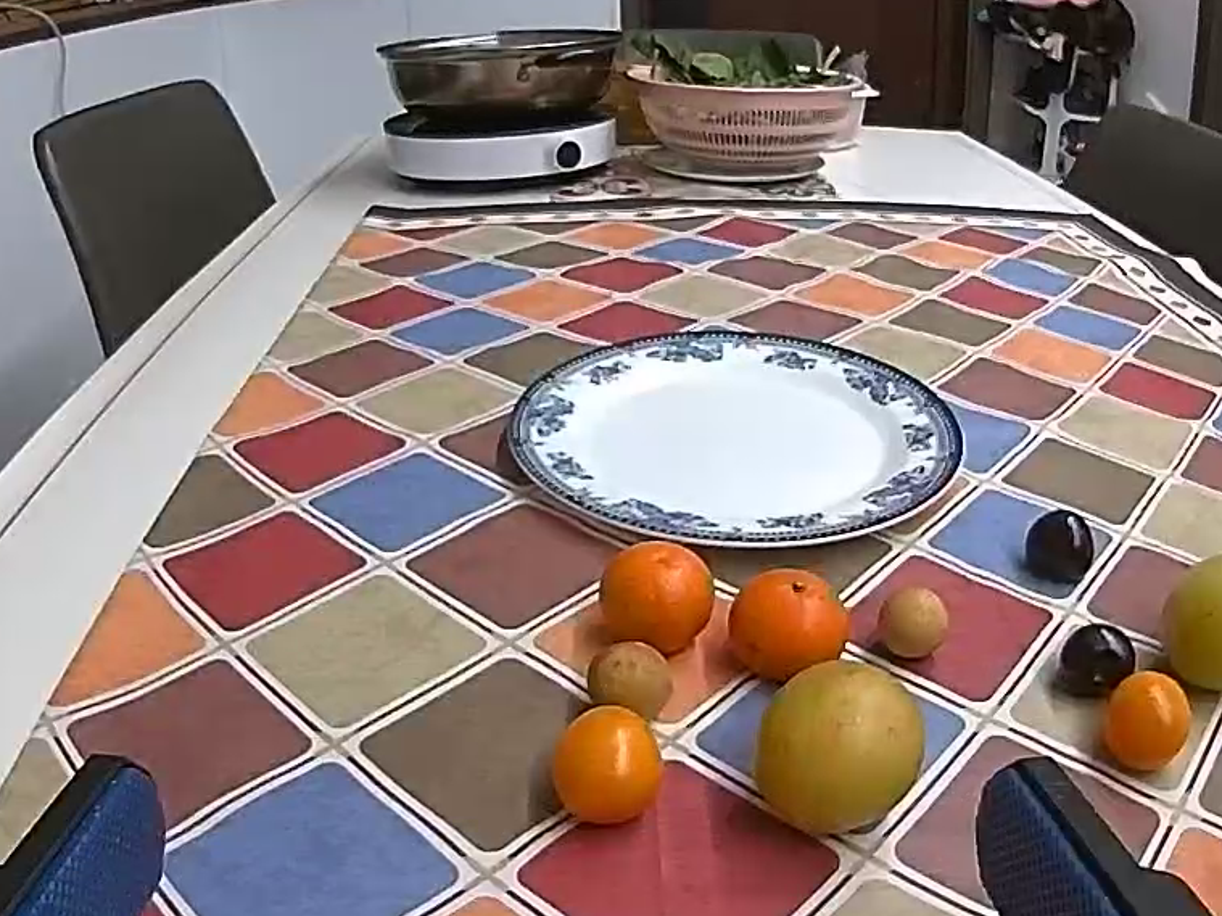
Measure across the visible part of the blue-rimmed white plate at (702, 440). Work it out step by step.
Physical span: about 21.6 cm
Edges: (513, 414), (957, 465)
Span in pixels = sqrt((957 - 513)^2 + (465 - 414)^2) = 447 px
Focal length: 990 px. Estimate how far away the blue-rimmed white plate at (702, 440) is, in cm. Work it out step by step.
Distance = focal length * physical span / span in pixels = 990 * 21.6 / 447 = 47.8 cm
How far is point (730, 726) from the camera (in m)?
0.31
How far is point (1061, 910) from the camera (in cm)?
8.4
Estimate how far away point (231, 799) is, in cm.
29.0
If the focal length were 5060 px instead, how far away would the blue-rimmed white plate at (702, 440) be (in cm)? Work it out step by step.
Distance = focal length * physical span / span in pixels = 5060 * 21.6 / 447 = 244.5 cm
